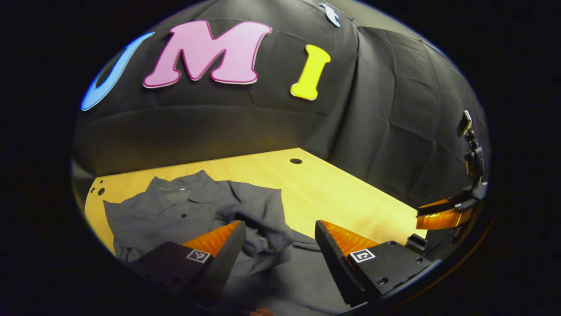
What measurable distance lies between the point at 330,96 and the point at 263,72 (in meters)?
0.39

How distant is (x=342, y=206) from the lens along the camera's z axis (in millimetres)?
363

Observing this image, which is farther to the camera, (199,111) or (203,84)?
(199,111)

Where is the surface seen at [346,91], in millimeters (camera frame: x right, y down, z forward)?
(350, -421, 600)

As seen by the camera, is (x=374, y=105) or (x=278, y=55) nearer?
(x=278, y=55)

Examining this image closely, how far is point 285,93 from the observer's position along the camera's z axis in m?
0.48

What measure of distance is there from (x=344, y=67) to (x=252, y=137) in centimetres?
64.7

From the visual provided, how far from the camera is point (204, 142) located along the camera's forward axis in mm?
433

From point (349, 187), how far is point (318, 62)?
61.7 cm

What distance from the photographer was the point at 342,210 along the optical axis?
1.130 feet

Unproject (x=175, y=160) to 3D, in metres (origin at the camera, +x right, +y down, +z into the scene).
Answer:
(-0.379, -0.003, 0.408)

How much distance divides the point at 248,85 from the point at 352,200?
0.55 metres

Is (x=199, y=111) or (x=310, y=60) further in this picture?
(x=310, y=60)

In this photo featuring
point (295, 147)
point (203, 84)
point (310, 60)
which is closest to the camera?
point (203, 84)

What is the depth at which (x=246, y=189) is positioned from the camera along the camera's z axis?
1.079 ft

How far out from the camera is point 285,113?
53.4 centimetres

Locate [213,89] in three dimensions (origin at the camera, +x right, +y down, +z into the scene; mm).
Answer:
(-198, -243, 335)

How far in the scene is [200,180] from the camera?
345mm

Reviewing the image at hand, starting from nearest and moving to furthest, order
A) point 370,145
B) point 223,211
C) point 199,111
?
point 223,211 → point 199,111 → point 370,145

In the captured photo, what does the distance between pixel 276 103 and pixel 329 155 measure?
1.499 ft

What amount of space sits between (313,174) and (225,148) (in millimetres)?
348

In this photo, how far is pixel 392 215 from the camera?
13.38 inches

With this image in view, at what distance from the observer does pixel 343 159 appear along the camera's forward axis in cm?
68.1
